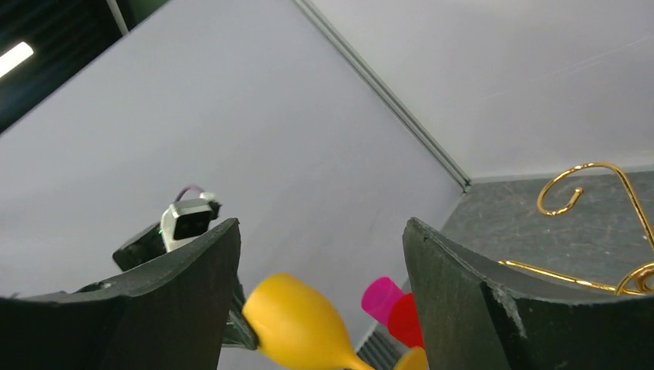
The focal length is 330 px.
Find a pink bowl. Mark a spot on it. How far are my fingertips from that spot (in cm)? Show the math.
Where the fingertips would meet: at (321, 223), depth: about 15.0 cm
Pink bowl: at (382, 294), depth: about 65.9 cm
Forward = object depth - fingertip depth = 65.9 - 15.0 = 50.9 cm
Right of the fingertips: about 11.6 cm
Down from the fingertips: about 19.9 cm
Total distance = sqrt(forward^2 + right^2 + down^2) = sqrt(50.9^2 + 11.6^2 + 19.9^2) = 55.9 cm
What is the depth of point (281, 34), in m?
0.883
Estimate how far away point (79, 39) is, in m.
2.443
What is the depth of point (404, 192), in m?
1.001
